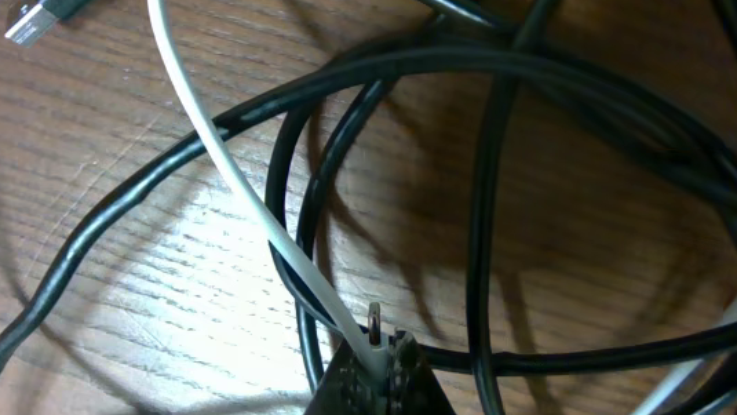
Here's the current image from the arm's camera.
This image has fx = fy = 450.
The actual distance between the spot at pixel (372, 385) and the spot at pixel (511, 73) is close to 70 millimetres.
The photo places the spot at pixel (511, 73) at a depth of 95 millimetres.
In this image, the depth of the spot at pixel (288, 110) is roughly 103 millimetres.
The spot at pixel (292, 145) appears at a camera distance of 110 millimetres.
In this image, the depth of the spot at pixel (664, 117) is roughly 96 millimetres.
